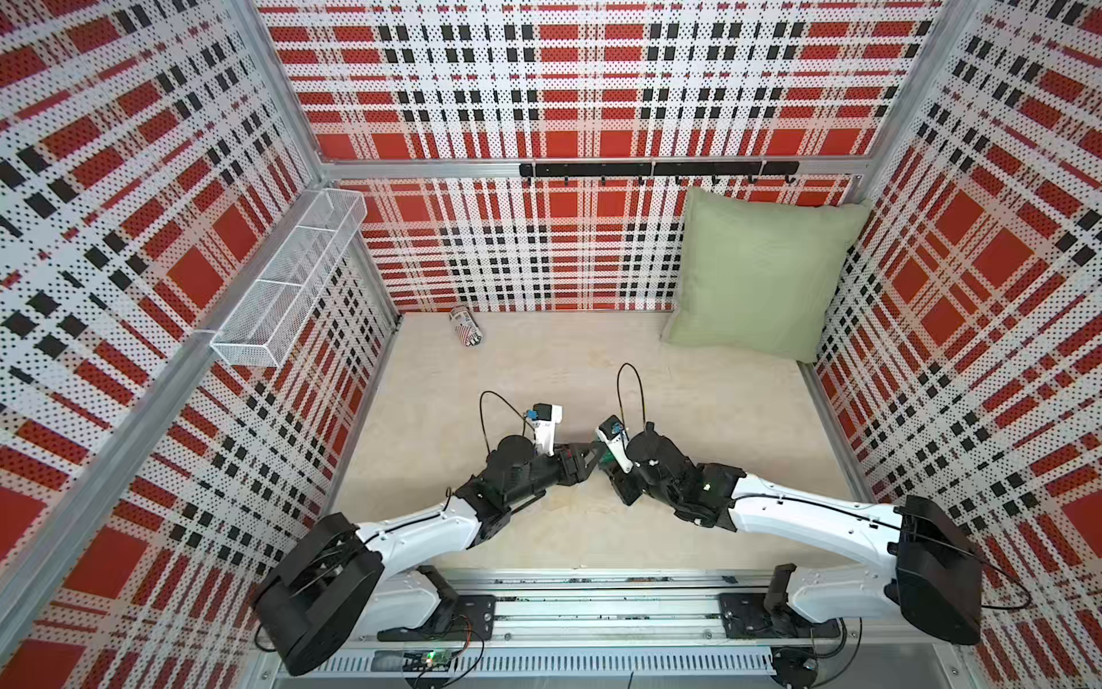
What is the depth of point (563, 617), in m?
0.761
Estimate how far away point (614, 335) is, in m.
1.198
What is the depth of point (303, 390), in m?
0.881
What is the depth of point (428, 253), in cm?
112.0
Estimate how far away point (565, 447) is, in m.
0.732
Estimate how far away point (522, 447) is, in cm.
64.6
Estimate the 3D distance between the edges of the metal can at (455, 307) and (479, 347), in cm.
15.6
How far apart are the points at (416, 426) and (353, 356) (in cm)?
26.1
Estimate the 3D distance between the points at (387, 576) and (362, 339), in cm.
81.2
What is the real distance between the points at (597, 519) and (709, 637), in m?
0.279
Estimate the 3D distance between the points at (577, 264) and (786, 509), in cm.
82.7
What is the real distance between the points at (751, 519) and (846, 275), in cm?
77.9
